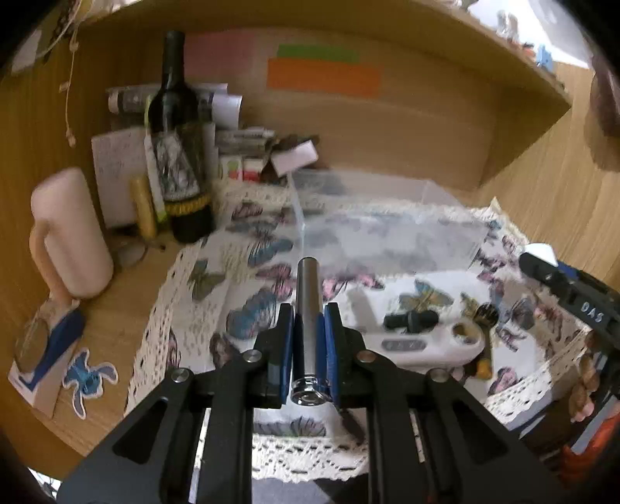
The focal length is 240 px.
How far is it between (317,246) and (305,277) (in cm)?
9.0

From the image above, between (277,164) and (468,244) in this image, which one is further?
(277,164)

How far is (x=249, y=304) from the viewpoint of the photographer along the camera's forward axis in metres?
0.217

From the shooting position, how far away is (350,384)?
2.52 inches

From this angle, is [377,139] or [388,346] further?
[377,139]

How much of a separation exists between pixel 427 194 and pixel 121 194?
51.0 cm

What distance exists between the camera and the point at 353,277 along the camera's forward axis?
0.848 ft

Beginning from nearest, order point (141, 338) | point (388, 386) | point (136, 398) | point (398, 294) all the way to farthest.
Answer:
1. point (388, 386)
2. point (136, 398)
3. point (141, 338)
4. point (398, 294)

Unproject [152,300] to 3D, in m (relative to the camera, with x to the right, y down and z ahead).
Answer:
(-0.172, 0.054, 0.215)

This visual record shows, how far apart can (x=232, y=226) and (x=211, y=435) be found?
0.969 feet

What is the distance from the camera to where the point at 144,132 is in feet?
0.790

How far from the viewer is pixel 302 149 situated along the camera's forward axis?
1.179 ft

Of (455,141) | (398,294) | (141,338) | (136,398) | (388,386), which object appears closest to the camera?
(388,386)

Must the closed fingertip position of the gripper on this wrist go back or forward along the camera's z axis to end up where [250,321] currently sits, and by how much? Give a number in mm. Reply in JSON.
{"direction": "forward", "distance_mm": 69}

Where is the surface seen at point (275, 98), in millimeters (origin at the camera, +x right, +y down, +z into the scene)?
(-63, -273, 362)

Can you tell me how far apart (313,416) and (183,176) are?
0.918ft

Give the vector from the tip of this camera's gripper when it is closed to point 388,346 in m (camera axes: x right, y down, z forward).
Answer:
(0.062, 0.041, 0.041)

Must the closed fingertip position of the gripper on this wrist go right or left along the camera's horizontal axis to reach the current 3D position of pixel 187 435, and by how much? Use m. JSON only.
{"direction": "left", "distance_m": 0.032}

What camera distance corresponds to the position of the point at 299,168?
0.374 metres

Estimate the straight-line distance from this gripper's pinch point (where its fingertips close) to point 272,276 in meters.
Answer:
0.128

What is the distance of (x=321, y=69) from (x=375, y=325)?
41.4 cm

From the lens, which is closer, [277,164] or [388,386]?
[388,386]

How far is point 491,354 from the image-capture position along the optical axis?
0.563 feet

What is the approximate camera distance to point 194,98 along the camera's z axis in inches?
8.79

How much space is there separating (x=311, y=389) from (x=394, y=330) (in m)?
0.151

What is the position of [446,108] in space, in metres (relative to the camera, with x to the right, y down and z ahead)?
(0.282, -0.295, 0.371)

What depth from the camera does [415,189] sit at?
38.3 centimetres
